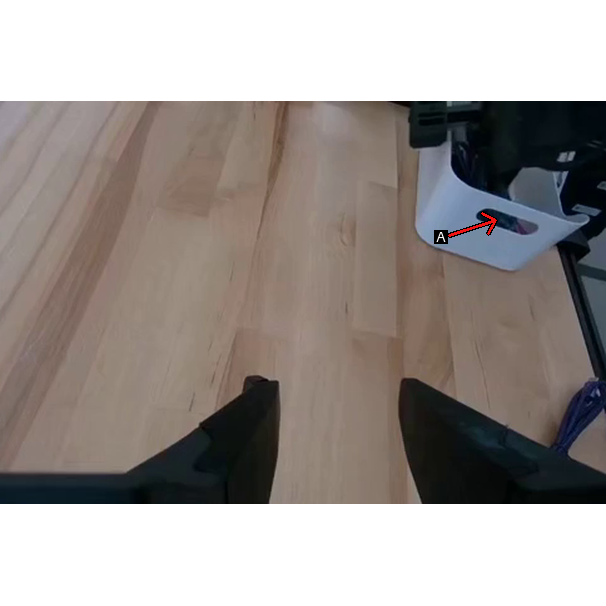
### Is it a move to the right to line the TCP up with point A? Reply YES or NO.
YES

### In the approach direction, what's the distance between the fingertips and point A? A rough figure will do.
12in ahead.

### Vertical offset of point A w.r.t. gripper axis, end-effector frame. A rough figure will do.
Go 1in up.

